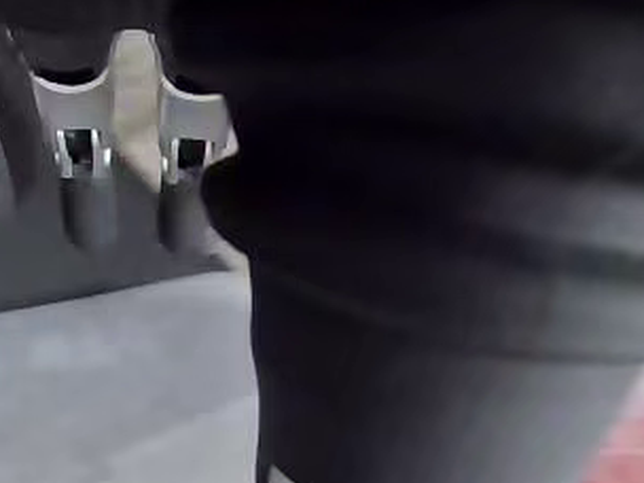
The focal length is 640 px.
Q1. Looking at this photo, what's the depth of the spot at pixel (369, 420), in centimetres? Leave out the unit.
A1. 6.6

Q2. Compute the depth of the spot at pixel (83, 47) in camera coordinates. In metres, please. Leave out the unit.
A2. 0.121

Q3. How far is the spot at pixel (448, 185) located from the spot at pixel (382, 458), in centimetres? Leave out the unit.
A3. 3.0

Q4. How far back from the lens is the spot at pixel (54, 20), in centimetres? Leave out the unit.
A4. 7.8

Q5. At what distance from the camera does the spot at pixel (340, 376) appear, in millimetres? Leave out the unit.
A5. 65

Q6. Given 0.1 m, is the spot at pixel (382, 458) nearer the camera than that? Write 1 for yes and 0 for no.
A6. 1

